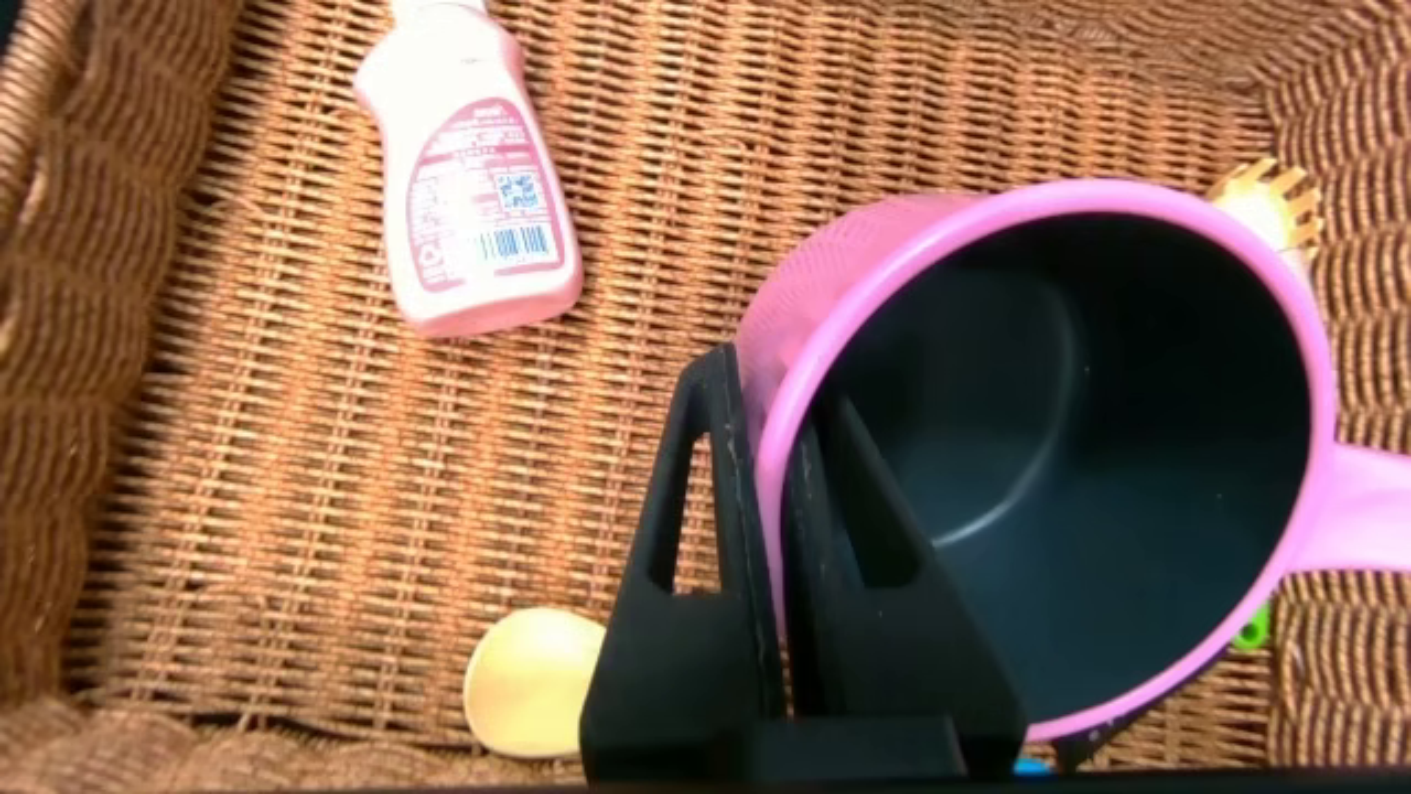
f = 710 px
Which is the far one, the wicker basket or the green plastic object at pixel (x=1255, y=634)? green plastic object
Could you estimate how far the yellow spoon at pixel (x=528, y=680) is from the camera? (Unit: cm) 19.7
